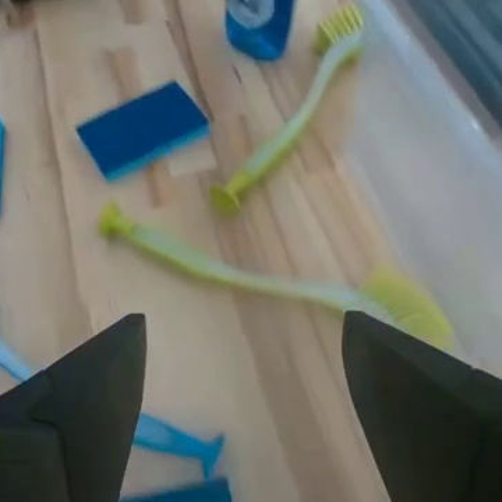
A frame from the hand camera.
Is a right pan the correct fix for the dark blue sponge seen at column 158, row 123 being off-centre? No
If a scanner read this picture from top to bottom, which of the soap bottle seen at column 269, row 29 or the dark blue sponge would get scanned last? The dark blue sponge
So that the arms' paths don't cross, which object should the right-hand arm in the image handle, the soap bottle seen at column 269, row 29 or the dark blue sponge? The soap bottle
